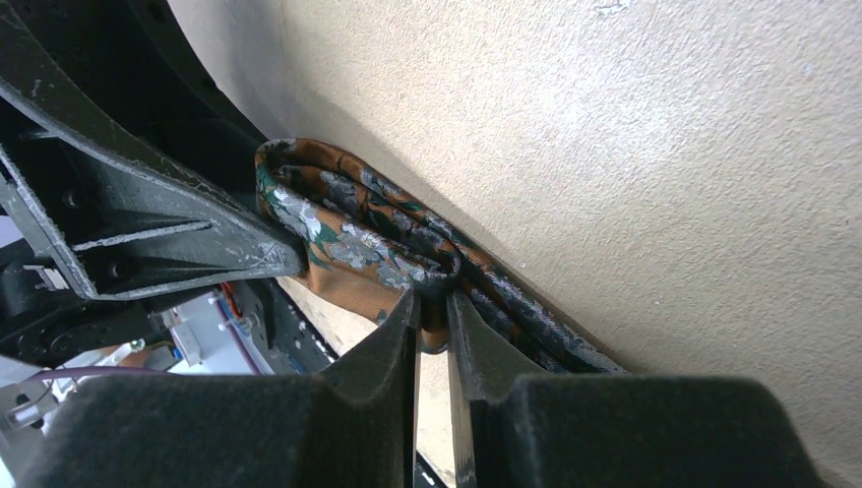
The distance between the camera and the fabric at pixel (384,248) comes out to 0.14 m.
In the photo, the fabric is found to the left of the gripper.
